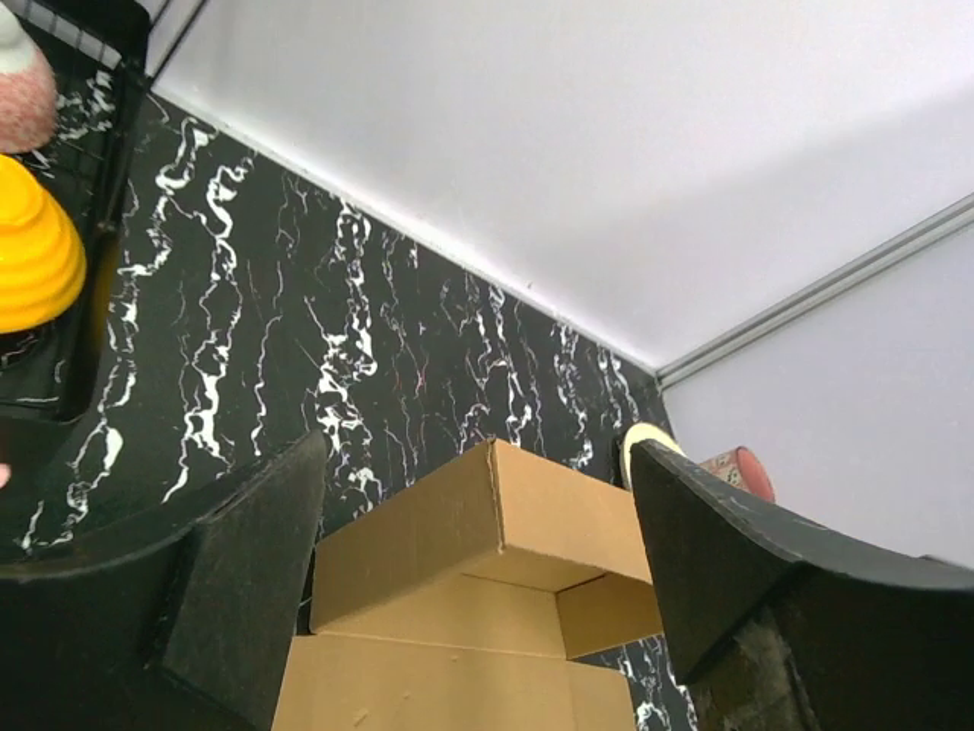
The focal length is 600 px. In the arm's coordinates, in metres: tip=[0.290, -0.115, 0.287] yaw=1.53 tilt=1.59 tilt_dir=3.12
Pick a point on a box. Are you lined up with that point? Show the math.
Box: pixel (533, 571)
Going straight down, the gripper lands at: (118, 670)
Error right in the picture ≈ 0.274 m
Error up in the picture ≈ 0.123 m
Picture right, in the arm's axes = (cos(yaw), sin(yaw)) = (cos(1.53), sin(1.53)) = (0.041, 0.999)
Picture up, in the arm's axes = (-sin(yaw), cos(yaw)) = (-0.999, 0.041)
Move = error right * picture right + error up * picture up = 0.274 * (0.041, 0.999) + 0.123 * (-0.999, 0.041) = (-0.112, 0.279) m
New position = tip + move = (0.290, -0.115) + (-0.112, 0.279) = (0.178, 0.164) m
Distance to move = sqrt((-0.112)^2 + 0.279^2) = 0.301 m
Lined up (within 0.02 m)? 0.301 >= 0.02, so no
